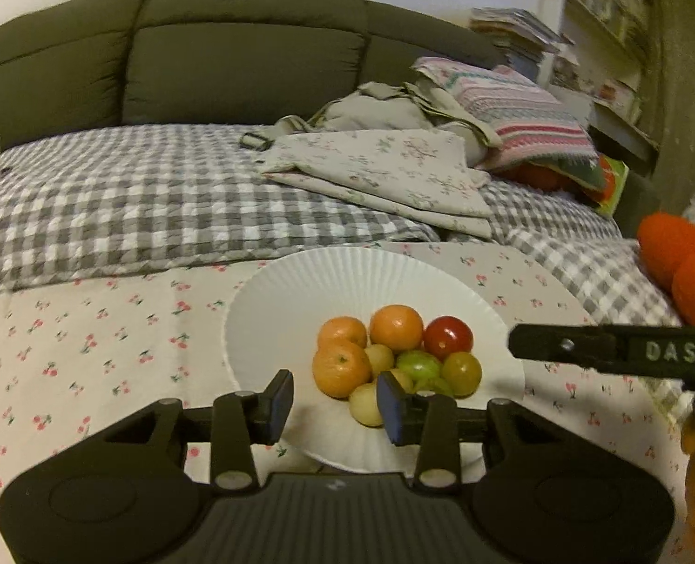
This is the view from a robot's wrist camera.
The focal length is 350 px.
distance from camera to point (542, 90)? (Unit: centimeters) Close to 62.3 cm.
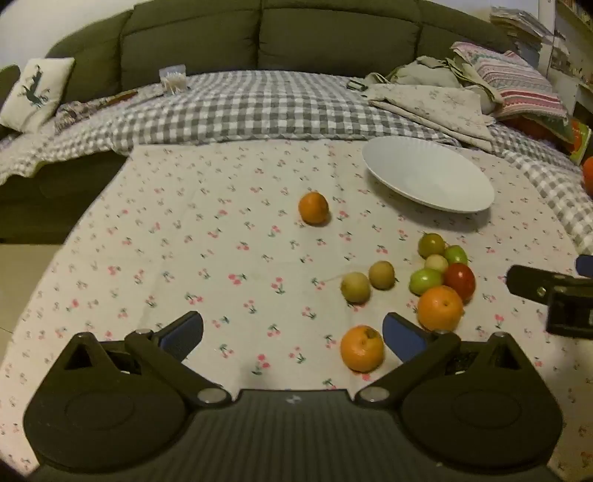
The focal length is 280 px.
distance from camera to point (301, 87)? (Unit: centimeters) Close to 58.5 cm.
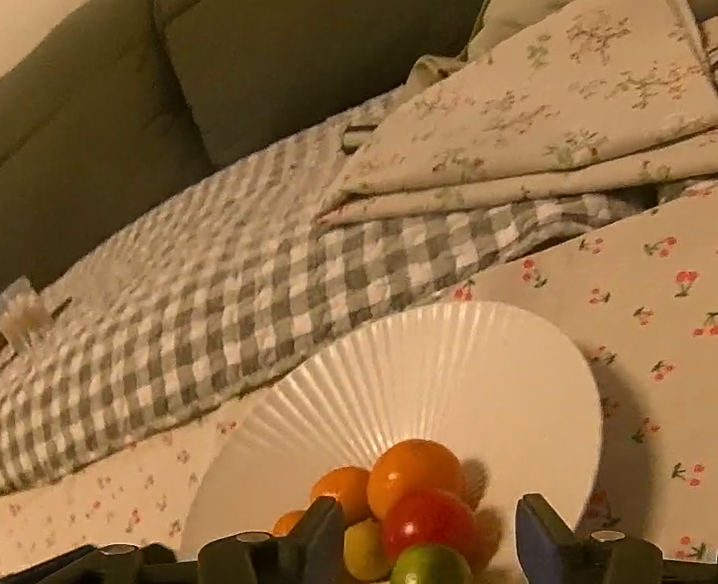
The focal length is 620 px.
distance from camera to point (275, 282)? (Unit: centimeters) Close to 46.6 cm.
